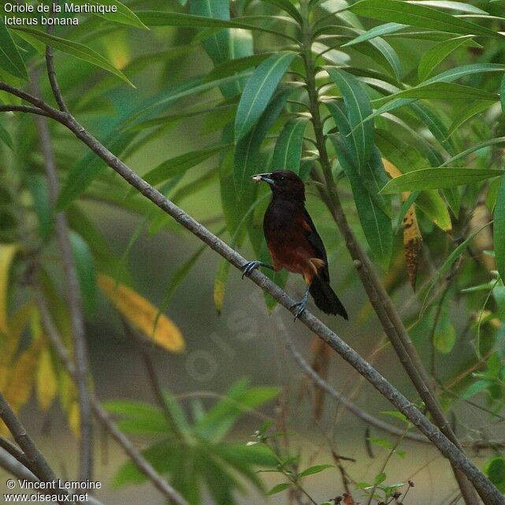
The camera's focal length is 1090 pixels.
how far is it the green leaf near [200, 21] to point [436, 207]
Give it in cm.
35.2 centimetres
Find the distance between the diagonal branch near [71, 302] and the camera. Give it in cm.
174.7 centimetres
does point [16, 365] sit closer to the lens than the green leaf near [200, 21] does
no
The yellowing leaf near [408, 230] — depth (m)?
1.261 metres
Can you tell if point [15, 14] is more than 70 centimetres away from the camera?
yes
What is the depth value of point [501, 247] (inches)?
42.3 inches
